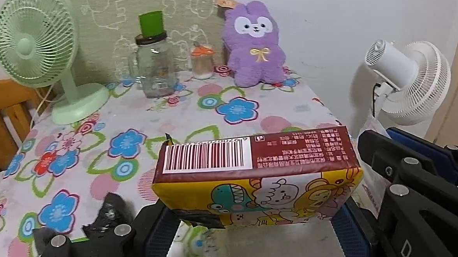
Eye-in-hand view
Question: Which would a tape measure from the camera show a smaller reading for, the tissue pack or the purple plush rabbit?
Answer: the tissue pack

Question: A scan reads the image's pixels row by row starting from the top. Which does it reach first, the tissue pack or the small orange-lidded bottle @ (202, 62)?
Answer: the small orange-lidded bottle

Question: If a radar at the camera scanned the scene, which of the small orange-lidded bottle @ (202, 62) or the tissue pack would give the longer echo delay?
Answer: the small orange-lidded bottle

